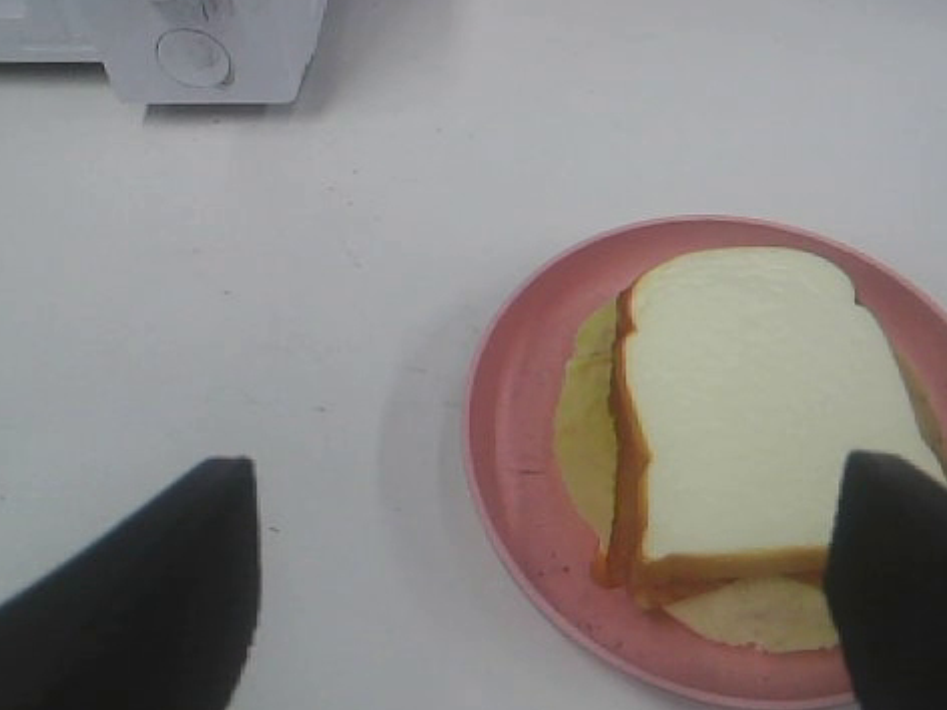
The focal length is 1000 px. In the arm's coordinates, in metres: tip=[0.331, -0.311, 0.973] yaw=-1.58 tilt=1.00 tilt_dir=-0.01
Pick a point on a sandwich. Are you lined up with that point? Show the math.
Sandwich: at (747, 418)
Going straight down, the gripper lands: below the picture
Offset right in the picture ≈ 0.077 m
Offset up in the picture ≈ 0.121 m
Picture right, in the arm's axes = (cos(yaw), sin(yaw)) = (cos(-1.58), sin(-1.58)) = (-0.009, -1.000)
Picture up, in the arm's axes = (-sin(yaw), cos(yaw)) = (1.000, -0.009)
Move = offset right × picture right + offset up × picture up = 0.077 × (-0.009, -1.000) + 0.121 × (1.000, -0.009) = (0.120, -0.078) m
Goal = tip + move = (0.331, -0.311) + (0.120, -0.078) = (0.451, -0.389) m
Length of the move = √(0.120² + (-0.078)²) = 0.143 m
Lined up (within 0.02 m)? 0.143 ≥ 0.02, so no
